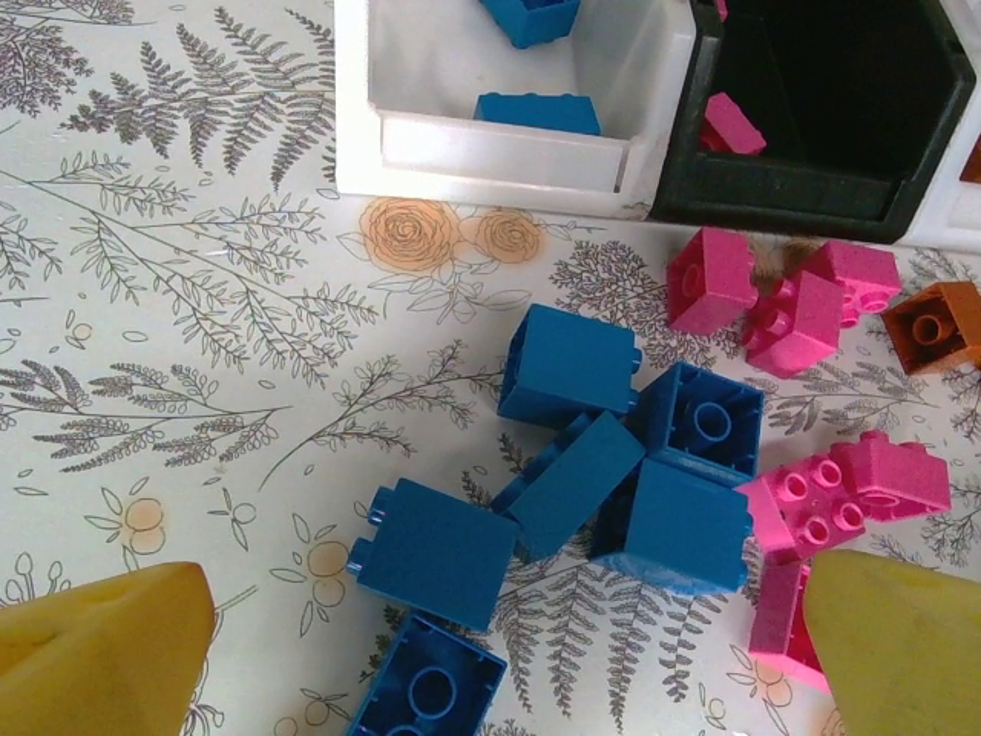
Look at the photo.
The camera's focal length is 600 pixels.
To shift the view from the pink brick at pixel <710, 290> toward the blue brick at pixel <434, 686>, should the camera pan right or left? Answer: Left.
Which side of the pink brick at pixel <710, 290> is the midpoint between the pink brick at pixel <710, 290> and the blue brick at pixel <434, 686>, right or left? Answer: Left.
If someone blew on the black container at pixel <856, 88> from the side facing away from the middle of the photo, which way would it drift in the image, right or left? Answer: Left.
